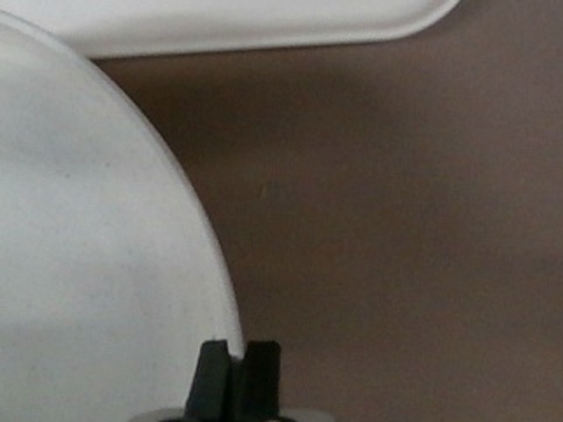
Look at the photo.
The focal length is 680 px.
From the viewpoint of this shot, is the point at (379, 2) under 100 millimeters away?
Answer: No.
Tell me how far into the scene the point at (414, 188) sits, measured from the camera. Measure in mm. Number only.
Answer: 244
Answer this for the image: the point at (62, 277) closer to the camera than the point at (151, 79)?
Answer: Yes.
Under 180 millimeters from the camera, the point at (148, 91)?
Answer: No.
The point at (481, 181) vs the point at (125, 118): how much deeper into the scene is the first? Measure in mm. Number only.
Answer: 59
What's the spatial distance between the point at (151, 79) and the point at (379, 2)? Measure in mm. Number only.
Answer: 89
